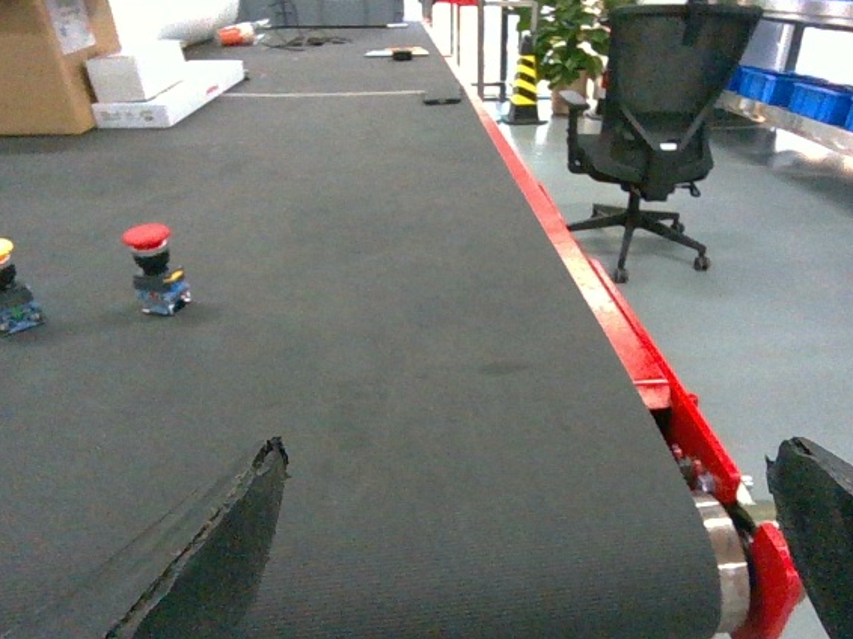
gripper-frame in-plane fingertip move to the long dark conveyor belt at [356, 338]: Left 12 cm, then down 21 cm.
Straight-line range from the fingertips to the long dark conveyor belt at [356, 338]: 45 cm.
